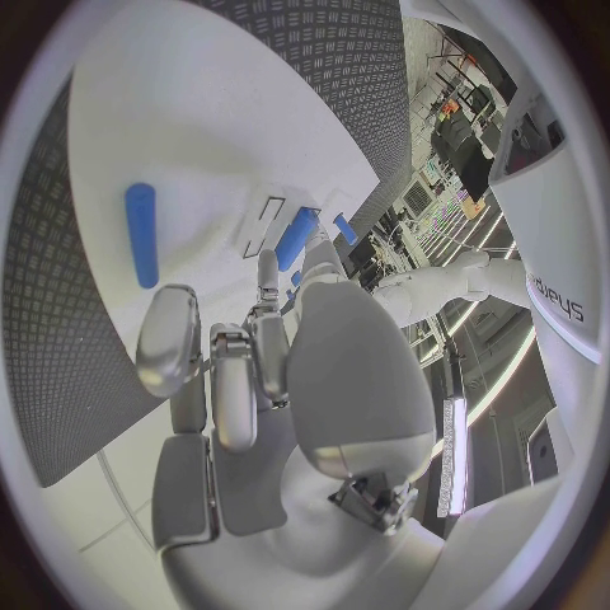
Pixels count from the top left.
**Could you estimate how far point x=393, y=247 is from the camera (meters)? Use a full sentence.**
From the lens, point x=393, y=247 is about 0.711 m away.

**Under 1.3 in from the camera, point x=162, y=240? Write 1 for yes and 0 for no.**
0

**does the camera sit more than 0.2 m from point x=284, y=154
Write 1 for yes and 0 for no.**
0

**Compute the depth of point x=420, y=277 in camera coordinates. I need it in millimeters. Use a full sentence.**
The z-distance from the camera to point x=420, y=277 is 367 mm.

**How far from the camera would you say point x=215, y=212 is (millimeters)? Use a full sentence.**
From the lens, point x=215, y=212 is about 100 mm away.

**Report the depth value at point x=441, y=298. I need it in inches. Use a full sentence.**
From where the picture was taken, point x=441, y=298 is about 13.8 in away.

